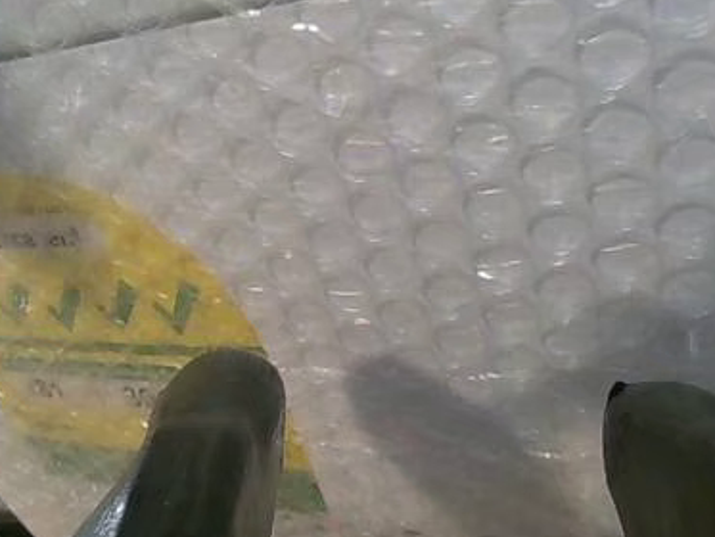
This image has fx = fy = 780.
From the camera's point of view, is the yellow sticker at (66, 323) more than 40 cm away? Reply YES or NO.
NO.

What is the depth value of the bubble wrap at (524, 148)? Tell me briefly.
Roughly 10.2 cm.

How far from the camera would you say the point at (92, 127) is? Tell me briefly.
Estimated at 12.4 cm.

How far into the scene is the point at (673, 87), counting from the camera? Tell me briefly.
Looks like 9.2 cm.

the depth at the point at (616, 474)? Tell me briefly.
Depth: 10.9 cm.

